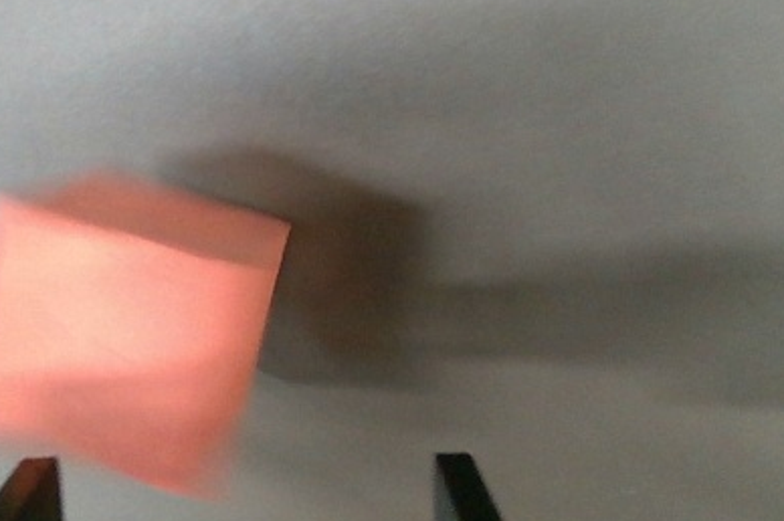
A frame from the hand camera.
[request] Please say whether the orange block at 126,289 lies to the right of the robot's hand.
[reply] No.
